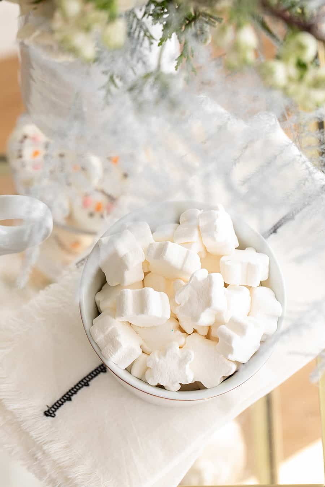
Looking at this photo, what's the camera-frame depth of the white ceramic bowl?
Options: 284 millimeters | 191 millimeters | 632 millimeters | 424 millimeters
424 millimeters
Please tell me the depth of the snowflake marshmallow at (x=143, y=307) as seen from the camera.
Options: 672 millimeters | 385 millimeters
385 millimeters
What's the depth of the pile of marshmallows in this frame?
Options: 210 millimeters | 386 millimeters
386 millimeters
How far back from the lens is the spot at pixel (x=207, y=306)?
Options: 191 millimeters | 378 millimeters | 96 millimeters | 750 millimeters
378 millimeters
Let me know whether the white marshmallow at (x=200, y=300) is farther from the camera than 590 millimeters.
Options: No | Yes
No
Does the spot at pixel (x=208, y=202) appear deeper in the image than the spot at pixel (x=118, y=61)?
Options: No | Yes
Yes
